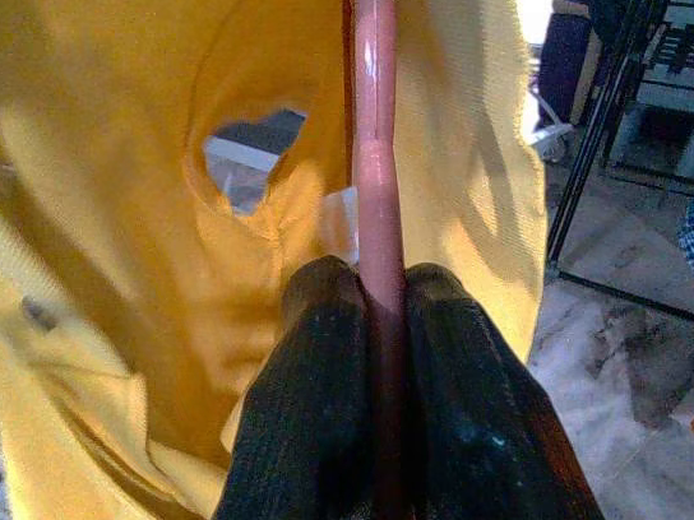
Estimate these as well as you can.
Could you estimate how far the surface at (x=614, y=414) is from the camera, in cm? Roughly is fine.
~95 cm
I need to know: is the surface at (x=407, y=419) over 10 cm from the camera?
No
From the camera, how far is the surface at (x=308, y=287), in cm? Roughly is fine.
~8 cm
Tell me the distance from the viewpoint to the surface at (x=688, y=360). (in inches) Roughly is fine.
~42 in
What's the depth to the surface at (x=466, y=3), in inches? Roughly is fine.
~3 in
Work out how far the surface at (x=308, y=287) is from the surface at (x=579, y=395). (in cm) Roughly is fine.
~104 cm
